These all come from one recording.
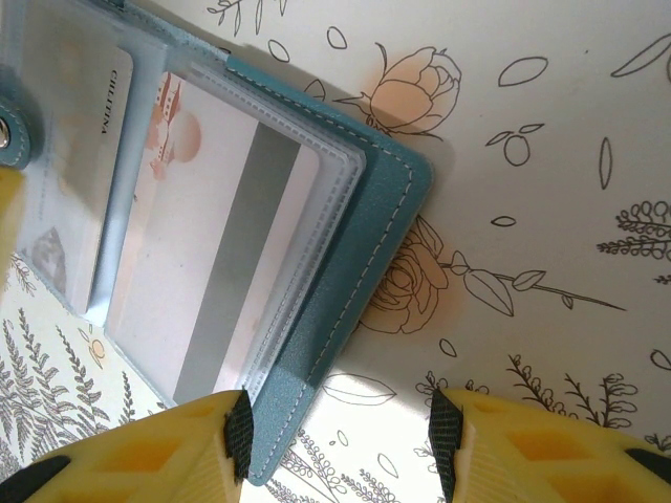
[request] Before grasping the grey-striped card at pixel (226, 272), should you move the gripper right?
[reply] no
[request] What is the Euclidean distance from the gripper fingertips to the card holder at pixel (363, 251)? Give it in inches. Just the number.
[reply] 1.4
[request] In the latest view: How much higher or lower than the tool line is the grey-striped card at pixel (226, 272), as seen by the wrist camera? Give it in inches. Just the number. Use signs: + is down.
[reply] -0.9
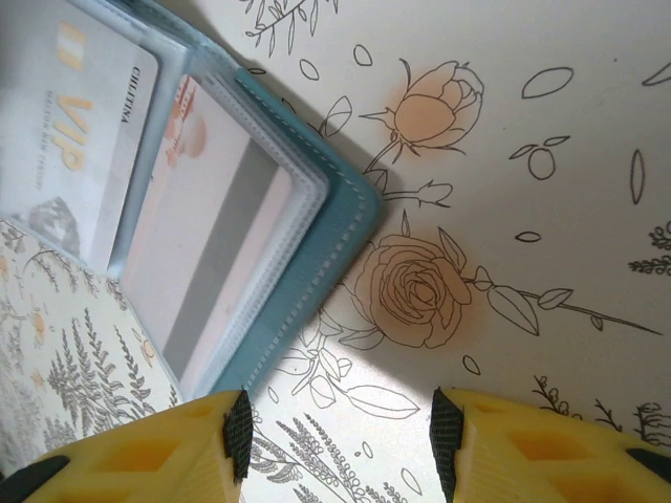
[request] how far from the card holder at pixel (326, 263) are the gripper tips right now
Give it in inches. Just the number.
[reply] 1.3
